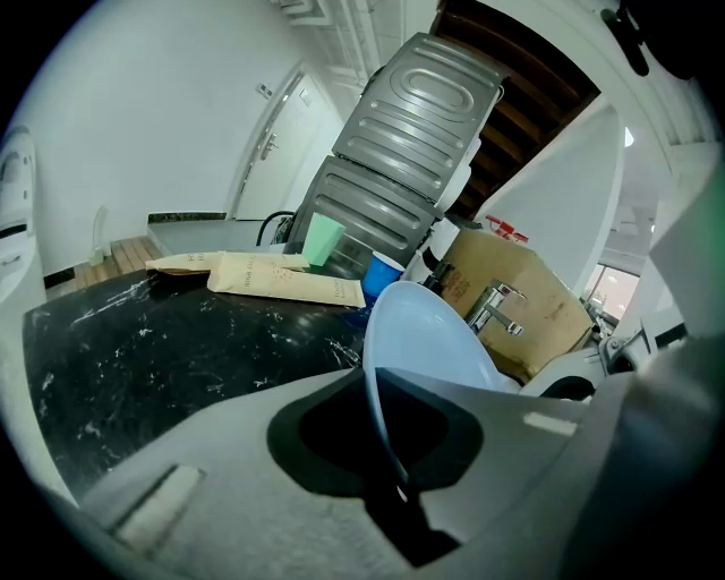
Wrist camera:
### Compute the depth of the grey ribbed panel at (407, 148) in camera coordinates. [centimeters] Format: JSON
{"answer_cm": 52.5}

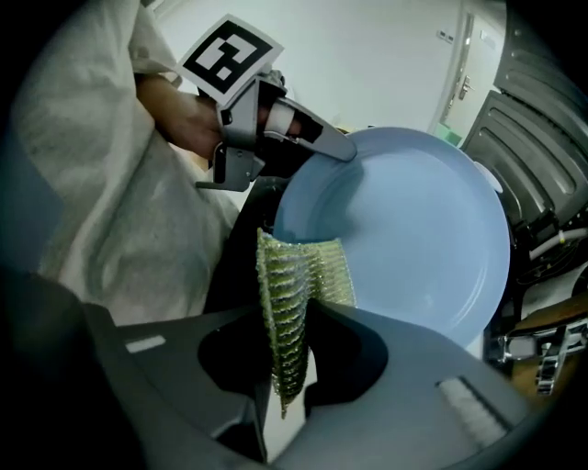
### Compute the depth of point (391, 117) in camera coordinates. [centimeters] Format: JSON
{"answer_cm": 125.5}

